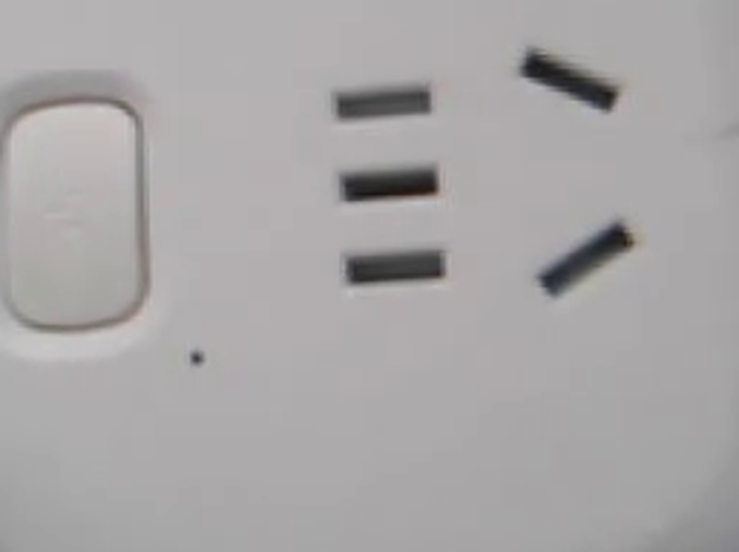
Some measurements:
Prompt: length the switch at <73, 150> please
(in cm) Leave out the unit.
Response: 1.7

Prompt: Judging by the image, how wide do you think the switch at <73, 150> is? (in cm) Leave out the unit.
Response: 1.0

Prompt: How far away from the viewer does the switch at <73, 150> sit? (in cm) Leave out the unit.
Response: 10.6

